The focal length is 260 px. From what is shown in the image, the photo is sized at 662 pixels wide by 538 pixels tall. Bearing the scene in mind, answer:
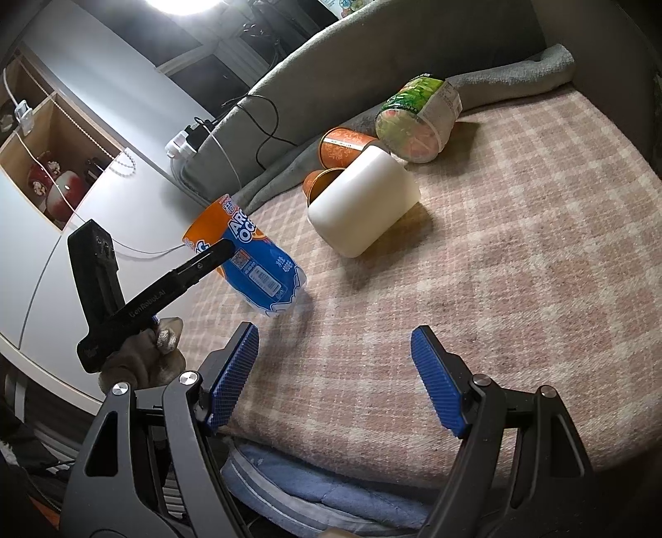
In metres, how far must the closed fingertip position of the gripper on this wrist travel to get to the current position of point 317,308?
0.13

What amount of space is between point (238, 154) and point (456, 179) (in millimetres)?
436

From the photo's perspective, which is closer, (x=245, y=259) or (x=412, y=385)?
(x=412, y=385)

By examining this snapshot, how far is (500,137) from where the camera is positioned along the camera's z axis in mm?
213

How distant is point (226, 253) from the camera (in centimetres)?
20.5

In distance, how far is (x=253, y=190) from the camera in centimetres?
51.5

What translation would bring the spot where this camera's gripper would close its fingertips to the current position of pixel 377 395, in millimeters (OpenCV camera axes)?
(31, 62, 37)

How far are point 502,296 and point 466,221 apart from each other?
0.08m

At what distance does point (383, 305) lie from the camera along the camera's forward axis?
0.21 meters

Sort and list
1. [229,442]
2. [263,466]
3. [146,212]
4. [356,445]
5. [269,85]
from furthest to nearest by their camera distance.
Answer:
1. [146,212]
2. [269,85]
3. [229,442]
4. [263,466]
5. [356,445]

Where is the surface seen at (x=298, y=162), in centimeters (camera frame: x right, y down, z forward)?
(-6.1, -17.5, 42.8)

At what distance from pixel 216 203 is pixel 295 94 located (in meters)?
0.27

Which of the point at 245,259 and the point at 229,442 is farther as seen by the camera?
the point at 229,442

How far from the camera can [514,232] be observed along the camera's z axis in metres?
0.16

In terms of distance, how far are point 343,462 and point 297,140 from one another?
0.48 meters

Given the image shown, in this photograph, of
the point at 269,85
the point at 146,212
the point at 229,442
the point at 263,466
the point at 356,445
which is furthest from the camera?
the point at 146,212

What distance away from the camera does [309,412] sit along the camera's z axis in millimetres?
192

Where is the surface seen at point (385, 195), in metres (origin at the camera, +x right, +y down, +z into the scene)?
(0.045, -0.057, 0.212)

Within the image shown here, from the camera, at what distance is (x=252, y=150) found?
1.533 feet

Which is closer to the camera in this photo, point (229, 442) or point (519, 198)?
point (519, 198)

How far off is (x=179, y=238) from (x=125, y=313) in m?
0.55

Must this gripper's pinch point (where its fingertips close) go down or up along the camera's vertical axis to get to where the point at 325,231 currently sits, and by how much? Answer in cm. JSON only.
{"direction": "up", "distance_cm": 6.2}

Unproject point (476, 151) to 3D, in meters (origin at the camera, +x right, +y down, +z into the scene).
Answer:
(0.157, -0.120, 0.228)

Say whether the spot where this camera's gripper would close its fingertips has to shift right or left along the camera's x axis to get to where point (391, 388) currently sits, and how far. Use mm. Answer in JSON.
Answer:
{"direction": "right", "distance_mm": 41}

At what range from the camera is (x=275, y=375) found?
0.793ft

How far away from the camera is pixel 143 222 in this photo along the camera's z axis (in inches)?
20.54

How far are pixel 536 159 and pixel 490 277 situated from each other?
0.445ft
